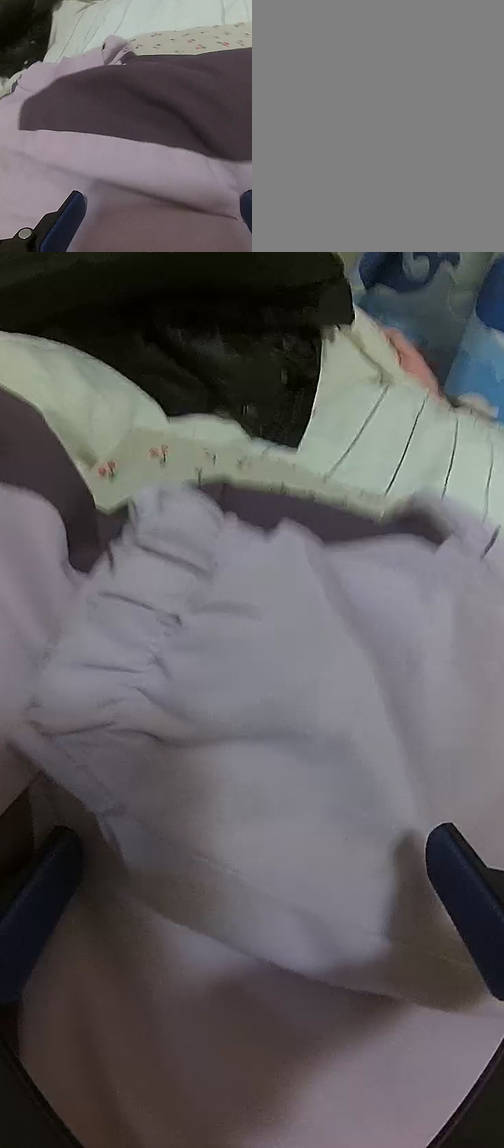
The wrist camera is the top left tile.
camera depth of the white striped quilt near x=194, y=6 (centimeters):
35.4
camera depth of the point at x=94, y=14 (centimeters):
51.6
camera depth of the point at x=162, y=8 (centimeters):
39.4
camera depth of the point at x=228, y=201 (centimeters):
9.7
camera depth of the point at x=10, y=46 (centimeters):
49.3
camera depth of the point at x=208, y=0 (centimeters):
34.6
